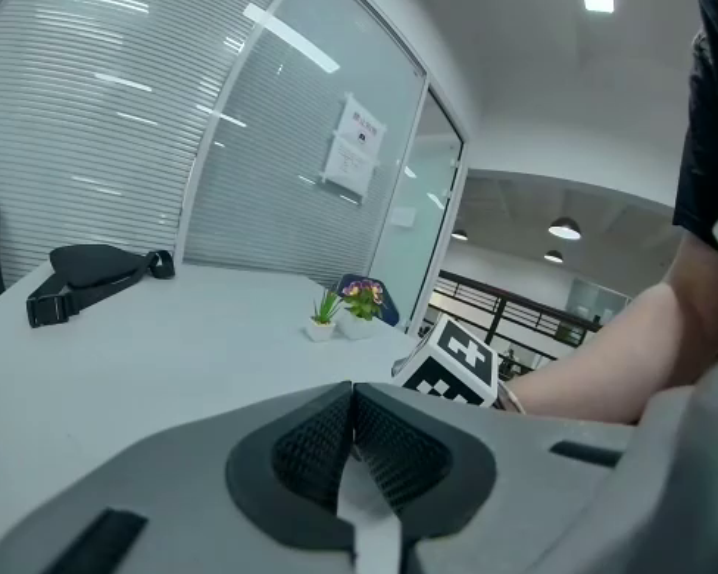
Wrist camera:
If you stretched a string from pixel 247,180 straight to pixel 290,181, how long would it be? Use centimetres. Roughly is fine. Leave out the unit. 19
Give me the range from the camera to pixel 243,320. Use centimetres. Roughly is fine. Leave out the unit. 47
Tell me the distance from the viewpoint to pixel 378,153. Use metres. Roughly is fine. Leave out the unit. 1.16
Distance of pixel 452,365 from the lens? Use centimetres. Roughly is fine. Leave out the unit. 14
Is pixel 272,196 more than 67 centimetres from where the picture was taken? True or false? true
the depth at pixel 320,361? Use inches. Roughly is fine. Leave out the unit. 16
